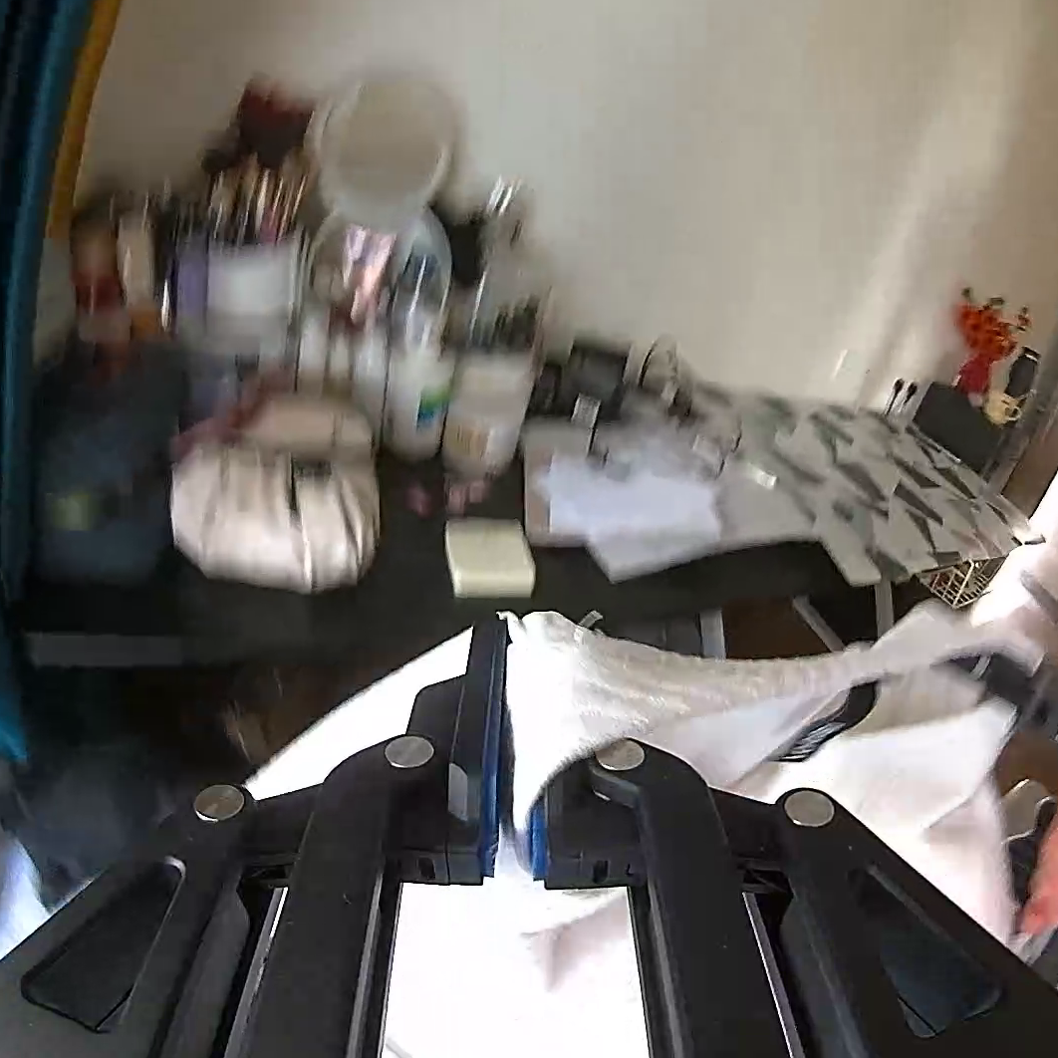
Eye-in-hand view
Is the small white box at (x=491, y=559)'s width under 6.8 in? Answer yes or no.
Yes
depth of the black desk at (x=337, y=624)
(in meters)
0.480 m
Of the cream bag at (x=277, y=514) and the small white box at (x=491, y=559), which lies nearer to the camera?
The cream bag
